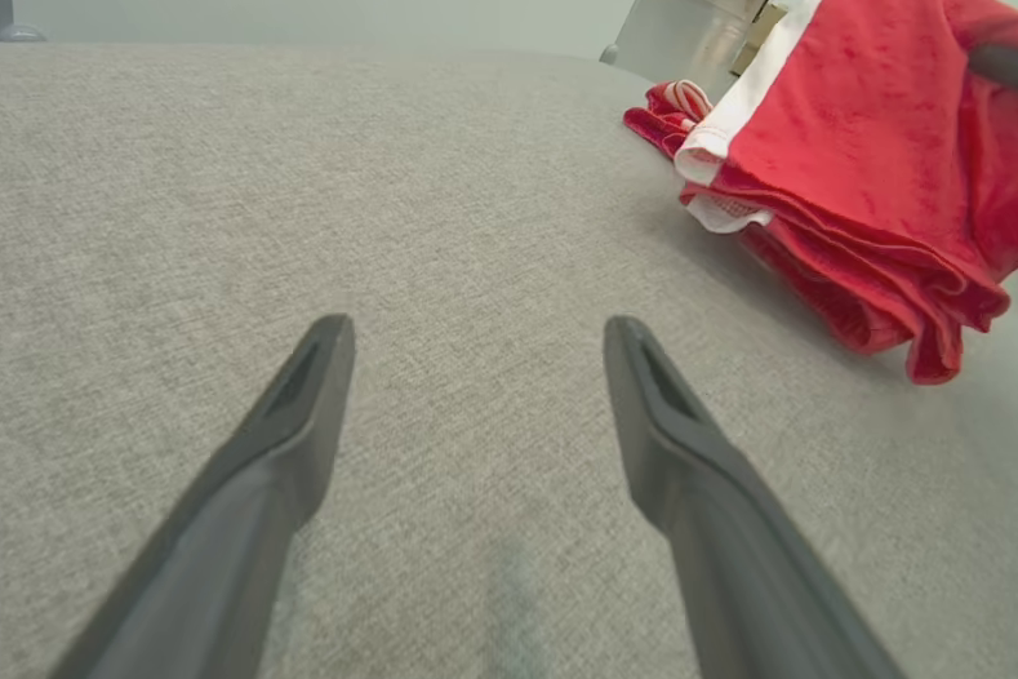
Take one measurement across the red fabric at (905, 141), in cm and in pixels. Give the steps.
Real size ≈ 13.5 cm
Opposite edges: (806, 26), (1014, 268)
Apparent size = √((1014 - 806)² + (268 - 26)²) = 319 px
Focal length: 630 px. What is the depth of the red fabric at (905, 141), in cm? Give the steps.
Distance from the camera = focal length · real size / apparent size = 630 · 13.5 / 319 = 26.7 cm
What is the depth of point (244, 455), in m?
0.07
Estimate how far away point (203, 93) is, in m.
0.25
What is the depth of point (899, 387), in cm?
26.5
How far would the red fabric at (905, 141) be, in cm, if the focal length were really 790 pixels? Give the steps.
Distance from the camera = focal length · real size / apparent size = 790 · 13.5 / 319 = 33.4 cm
